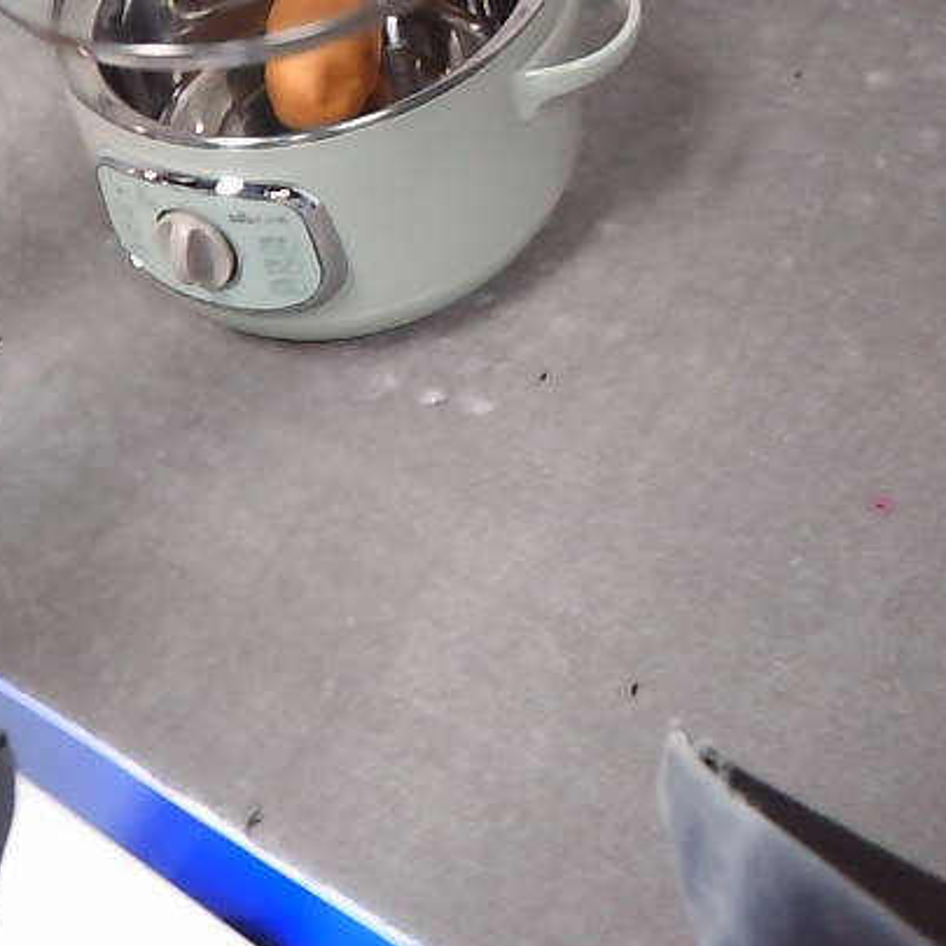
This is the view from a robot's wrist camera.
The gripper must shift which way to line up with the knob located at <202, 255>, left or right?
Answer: Looks like left.
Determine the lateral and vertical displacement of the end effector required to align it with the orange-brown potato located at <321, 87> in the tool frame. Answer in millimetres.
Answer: You'd move 16 mm to the left and 99 mm up.
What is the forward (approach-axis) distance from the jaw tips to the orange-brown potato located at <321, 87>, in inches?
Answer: 16.9 in.
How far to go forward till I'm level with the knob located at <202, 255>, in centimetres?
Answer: 36.7 cm from the fingertips.
